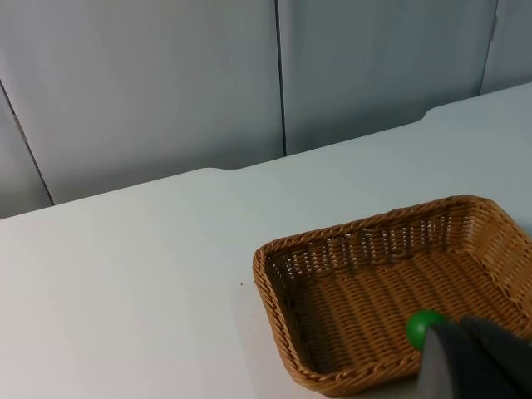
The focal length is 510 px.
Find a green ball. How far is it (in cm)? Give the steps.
Position in the image: (421, 319)
Edges: (409, 342), (434, 311)
Apparent span = √((434 − 409)² + (342 − 311)²) = 40 px
Actual span ≈ 3.9 cm
Distance = focal length × actual span / apparent span = 510 × 3.9 / 40 = 49.7 cm
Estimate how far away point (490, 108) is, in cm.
91.2
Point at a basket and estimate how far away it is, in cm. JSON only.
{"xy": [341, 287], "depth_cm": 58.3}
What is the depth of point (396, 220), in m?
0.589
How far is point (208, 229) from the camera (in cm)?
70.6
